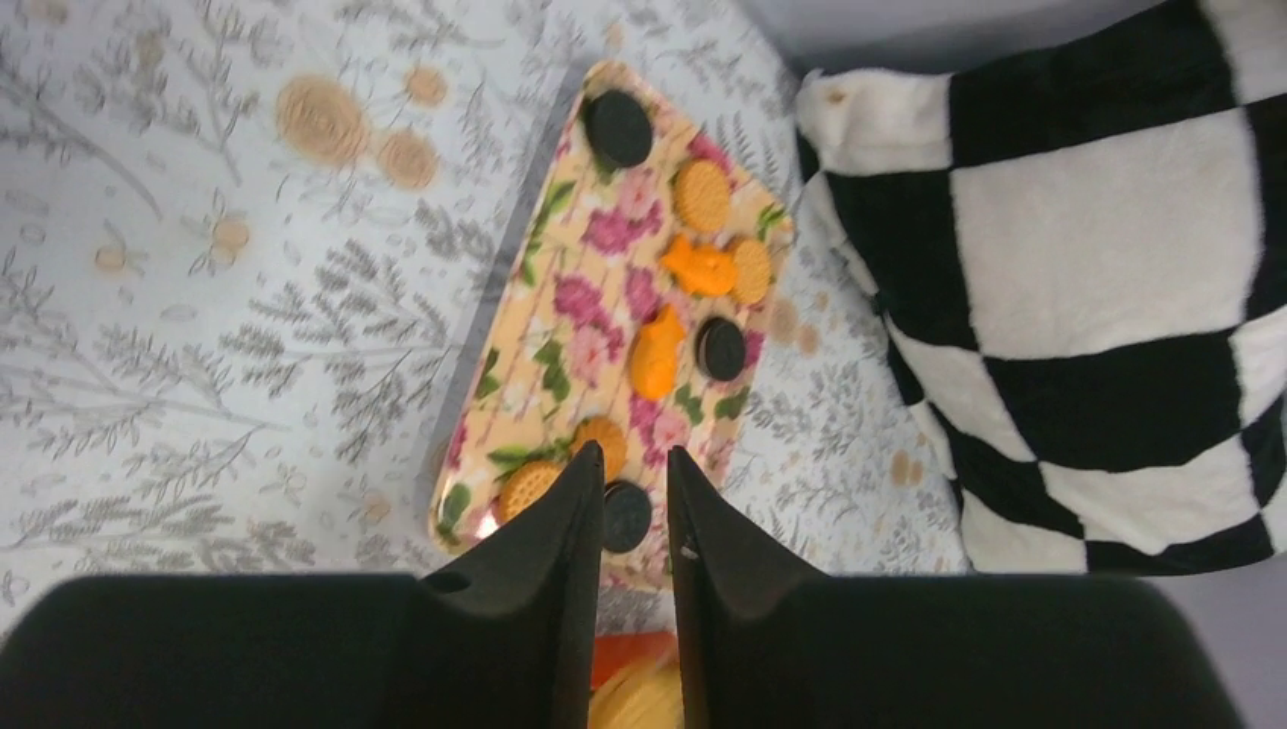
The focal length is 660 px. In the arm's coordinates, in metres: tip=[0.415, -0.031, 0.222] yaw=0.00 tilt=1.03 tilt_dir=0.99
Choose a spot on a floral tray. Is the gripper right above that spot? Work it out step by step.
Floral tray: pixel (585, 327)
Spot straight below the gripper: (333, 385)
Gap right in the image ≈ 0.143 m
Gap up in the image ≈ 0.026 m
Image right, in the arm's axes = (cos(yaw), sin(yaw)) = (cos(0.00), sin(0.00)) = (1.000, 0.000)
Image up, in the arm's axes = (-sin(yaw), cos(yaw)) = (0.000, 1.000)
Move = gap right × image right + gap up × image up = 0.143 × (1.000, 0.000) + 0.026 × (0.000, 1.000) = (0.143, 0.026) m
New position = tip + move = (0.415, -0.031) + (0.143, 0.026) = (0.558, -0.005) m
Distance to move = √(0.143² + 0.026²) = 0.145 m
Lined up (within 0.02 m)? 0.145 ≥ 0.02, so no
